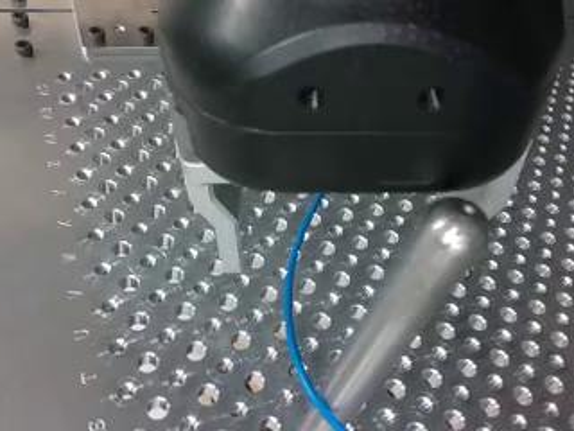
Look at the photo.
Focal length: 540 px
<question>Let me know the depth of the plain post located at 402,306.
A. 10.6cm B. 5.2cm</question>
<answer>A</answer>
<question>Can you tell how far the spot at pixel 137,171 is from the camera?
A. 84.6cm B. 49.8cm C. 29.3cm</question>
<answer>C</answer>
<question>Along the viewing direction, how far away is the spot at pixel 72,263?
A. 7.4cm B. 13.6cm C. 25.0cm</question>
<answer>C</answer>
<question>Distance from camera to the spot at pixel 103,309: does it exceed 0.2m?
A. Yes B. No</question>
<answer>A</answer>
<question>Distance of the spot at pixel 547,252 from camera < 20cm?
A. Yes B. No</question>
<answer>B</answer>
